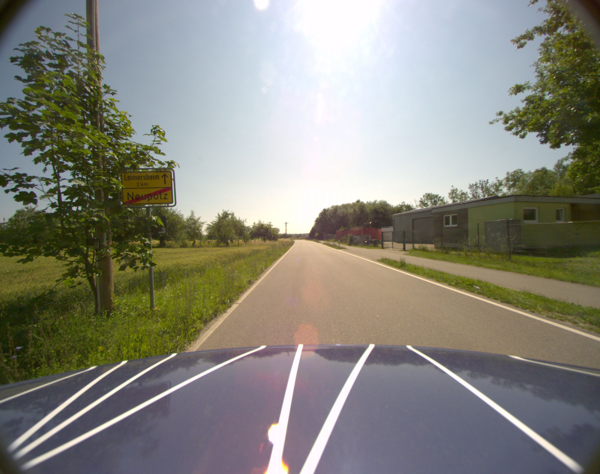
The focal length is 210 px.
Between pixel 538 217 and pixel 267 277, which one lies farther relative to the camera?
pixel 538 217

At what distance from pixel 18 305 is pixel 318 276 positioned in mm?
7765

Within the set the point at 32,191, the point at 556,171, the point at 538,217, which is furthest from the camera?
the point at 556,171

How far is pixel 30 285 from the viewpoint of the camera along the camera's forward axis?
24.2ft

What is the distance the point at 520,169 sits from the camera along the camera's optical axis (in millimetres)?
49550

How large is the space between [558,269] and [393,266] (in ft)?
18.9

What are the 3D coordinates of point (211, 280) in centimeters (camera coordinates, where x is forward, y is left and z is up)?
(687, 291, -133)

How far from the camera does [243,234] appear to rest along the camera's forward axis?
43.6 meters

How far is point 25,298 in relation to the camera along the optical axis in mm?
4444

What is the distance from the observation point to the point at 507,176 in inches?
2045

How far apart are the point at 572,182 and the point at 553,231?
869 cm

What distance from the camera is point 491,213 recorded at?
15659mm

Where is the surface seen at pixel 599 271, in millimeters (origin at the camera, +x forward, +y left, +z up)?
(7823, -11062, -1187)

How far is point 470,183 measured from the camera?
5862cm

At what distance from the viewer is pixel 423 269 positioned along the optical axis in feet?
32.0

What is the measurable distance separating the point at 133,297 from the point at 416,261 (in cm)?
1322

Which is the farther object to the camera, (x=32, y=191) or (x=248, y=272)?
(x=248, y=272)

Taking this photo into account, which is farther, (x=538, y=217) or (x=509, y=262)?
(x=538, y=217)

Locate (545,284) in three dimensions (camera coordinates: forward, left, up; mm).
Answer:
(6490, -7536, -1381)

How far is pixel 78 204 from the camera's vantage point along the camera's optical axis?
10.2 ft

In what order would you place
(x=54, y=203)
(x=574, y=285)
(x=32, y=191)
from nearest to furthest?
(x=32, y=191) → (x=54, y=203) → (x=574, y=285)

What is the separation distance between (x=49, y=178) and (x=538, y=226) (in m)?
23.2

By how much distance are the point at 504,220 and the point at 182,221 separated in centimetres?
3687
